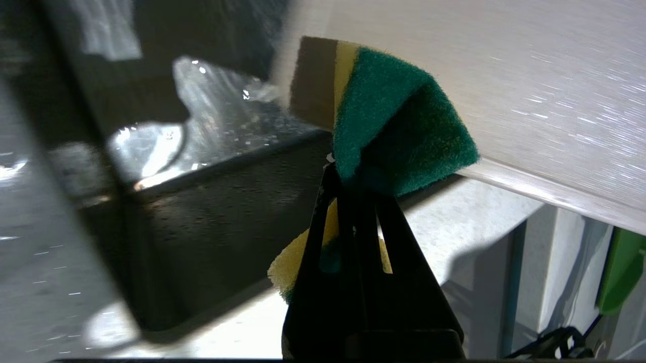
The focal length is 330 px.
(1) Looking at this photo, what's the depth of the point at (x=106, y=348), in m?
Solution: Looks like 0.165 m.
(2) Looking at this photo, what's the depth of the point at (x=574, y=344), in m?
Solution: Looks like 0.565 m.
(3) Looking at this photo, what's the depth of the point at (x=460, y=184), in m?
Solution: Looks like 0.292 m.
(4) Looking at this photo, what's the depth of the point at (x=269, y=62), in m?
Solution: Looks like 0.398 m.
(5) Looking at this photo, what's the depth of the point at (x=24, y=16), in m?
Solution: Looks like 0.272 m.
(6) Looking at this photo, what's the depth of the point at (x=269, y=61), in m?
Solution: Looks like 0.398 m.
